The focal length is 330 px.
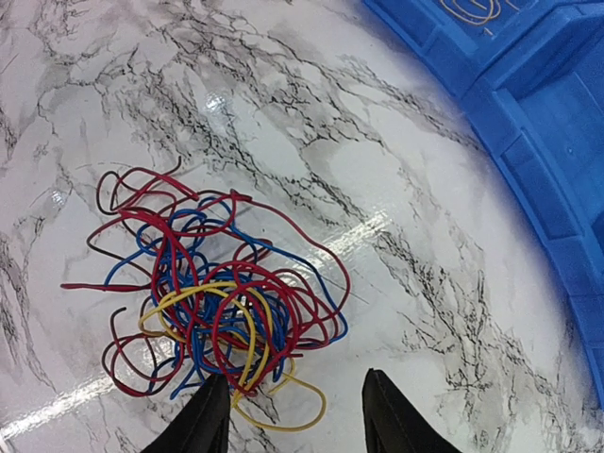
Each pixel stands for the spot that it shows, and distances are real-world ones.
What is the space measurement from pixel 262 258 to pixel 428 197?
0.364 feet

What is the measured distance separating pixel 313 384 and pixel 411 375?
0.190ft

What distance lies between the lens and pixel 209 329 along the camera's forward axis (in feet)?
0.49

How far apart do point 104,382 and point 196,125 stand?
0.17 m

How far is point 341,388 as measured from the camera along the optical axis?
0.549 ft

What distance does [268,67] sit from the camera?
215 mm

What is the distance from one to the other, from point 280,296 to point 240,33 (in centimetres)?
19.9

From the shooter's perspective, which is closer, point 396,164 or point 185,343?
point 185,343

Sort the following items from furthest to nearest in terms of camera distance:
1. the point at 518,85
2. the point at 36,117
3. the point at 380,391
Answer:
the point at 36,117 > the point at 518,85 > the point at 380,391

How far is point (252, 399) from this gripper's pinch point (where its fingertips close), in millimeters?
88

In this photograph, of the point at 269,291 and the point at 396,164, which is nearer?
the point at 269,291

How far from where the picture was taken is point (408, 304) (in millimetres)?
180

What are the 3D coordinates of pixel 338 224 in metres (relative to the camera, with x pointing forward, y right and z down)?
(0.190, 0.026, 0.000)

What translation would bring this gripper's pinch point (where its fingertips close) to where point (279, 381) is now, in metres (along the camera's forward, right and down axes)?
(0.074, -0.009, 0.036)

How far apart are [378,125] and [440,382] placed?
0.17 meters

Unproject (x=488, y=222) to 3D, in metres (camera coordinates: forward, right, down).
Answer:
(0.194, 0.132, -0.001)

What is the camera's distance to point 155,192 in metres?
0.19

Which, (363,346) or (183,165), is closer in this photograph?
(363,346)

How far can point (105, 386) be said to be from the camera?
160 mm

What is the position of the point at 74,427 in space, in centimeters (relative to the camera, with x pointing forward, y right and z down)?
(15.0, -14.5, 13.4)

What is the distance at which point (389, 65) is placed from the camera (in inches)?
8.70

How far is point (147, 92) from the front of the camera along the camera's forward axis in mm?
207

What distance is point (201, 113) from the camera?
204 mm

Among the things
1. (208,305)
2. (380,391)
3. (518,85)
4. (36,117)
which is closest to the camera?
(380,391)

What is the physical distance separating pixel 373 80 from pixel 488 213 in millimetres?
124

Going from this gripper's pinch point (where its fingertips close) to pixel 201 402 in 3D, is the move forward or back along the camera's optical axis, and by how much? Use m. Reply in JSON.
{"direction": "back", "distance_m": 0.020}

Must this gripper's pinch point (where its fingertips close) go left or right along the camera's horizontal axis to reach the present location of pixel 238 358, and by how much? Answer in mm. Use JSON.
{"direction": "left", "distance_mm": 32}
